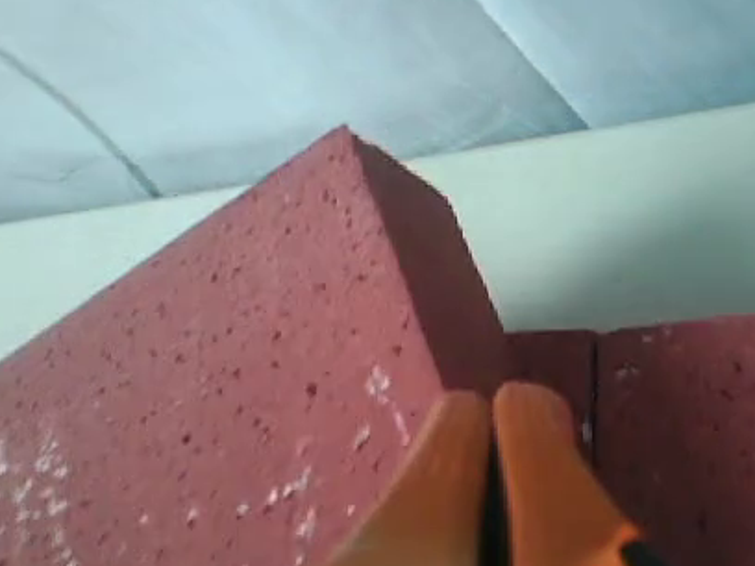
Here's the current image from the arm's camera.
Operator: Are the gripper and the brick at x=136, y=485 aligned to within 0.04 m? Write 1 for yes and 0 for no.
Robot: 0
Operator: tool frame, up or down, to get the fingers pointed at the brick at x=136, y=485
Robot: down
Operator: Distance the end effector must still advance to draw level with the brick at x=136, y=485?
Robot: about 0.072 m
